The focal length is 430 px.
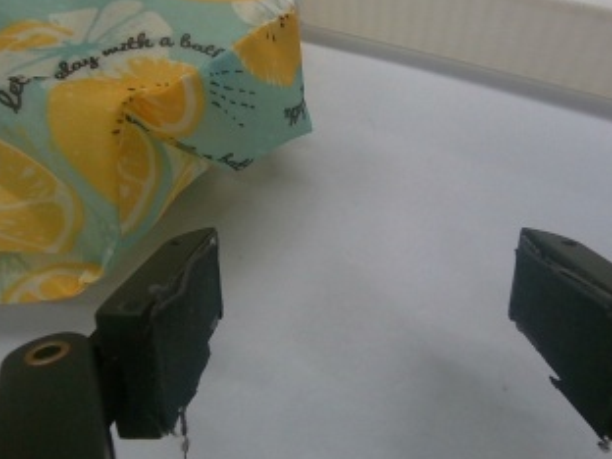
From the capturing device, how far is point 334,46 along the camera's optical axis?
215 millimetres

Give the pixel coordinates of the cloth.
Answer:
(42, 144)

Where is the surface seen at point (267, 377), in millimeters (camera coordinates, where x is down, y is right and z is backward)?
(45, -11, -130)

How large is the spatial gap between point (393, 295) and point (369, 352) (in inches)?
0.83

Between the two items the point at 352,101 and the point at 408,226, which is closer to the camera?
the point at 408,226

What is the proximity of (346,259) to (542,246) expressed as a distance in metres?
0.074

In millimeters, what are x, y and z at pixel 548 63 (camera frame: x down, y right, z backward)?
(-70, 103, -175)

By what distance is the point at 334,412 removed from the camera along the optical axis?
0.123 m

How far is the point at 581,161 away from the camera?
16.8 centimetres

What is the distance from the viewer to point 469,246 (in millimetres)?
150

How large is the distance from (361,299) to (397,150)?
0.069 metres

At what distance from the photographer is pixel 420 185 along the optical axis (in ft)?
0.546

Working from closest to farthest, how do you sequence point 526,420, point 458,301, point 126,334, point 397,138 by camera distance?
point 126,334 < point 526,420 < point 458,301 < point 397,138

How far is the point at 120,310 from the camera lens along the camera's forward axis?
66mm

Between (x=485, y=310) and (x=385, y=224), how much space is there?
1.81 inches

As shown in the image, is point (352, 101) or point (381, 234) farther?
point (352, 101)

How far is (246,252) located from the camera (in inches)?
6.06

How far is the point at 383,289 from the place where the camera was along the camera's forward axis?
0.143 meters
